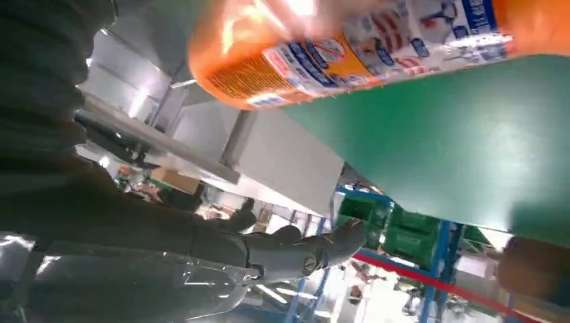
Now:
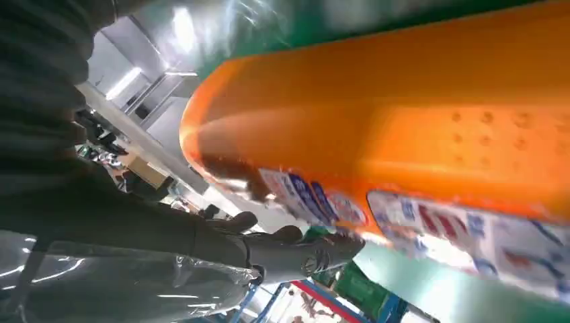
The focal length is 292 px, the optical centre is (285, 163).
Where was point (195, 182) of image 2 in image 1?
[227, 173]
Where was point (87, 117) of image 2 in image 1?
[116, 142]
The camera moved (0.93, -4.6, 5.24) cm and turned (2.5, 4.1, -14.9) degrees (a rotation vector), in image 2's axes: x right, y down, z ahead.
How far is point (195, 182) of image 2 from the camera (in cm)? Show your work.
Match in image 1: (227, 173)
Lens distortion: small
With the camera's turn undone = (227, 173) rotated by (-2.5, -4.1, 14.9) degrees = (203, 168)
Disparity in y = 168 - 182 = -14 px
Pixels from centre = 168 - 163 = 5 px
Depth = (focal length × move down - pixels from centre × move ahead) / disparity = (292 × (-4.6) - 5 × 5.24) / (-14) = (-1343.2 - 26.2) / (-14) = -1369.4 / (-14) = 97.8 cm
